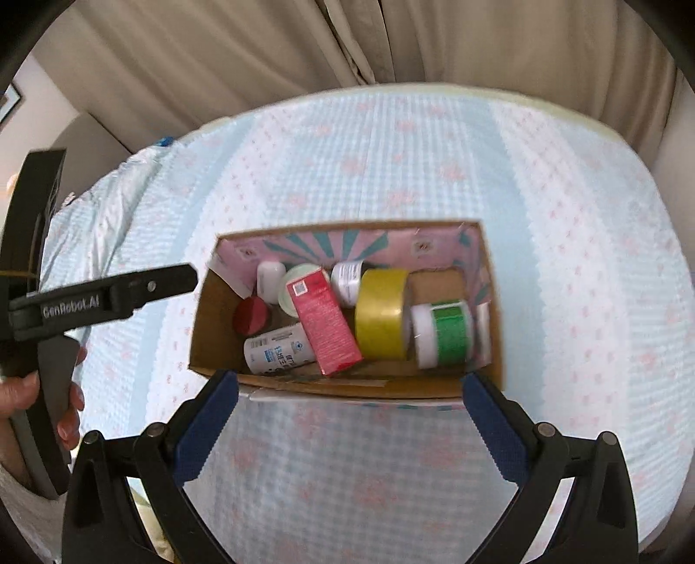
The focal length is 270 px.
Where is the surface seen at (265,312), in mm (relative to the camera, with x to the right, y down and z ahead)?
(-102, 21, 318)

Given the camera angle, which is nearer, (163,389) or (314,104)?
(163,389)

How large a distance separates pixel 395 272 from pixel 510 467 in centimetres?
20.4

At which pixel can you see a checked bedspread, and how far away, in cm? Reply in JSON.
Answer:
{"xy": [435, 174], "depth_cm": 37.9}

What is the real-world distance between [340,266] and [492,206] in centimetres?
24.5

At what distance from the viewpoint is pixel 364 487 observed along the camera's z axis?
25.3cm

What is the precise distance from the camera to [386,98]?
48.0 cm

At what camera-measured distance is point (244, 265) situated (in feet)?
1.14

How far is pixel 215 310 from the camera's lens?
0.989 ft

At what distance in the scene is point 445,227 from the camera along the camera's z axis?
0.824ft

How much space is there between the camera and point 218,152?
0.56 meters

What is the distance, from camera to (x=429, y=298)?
0.31 meters

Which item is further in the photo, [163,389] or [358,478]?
[163,389]

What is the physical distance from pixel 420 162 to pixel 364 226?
22.5 centimetres

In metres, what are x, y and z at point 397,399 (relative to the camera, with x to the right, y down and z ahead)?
(0.041, 0.085, 0.205)

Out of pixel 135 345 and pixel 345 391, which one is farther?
pixel 135 345

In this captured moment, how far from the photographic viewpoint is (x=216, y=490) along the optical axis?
0.28 metres

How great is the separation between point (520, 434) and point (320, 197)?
41.7cm
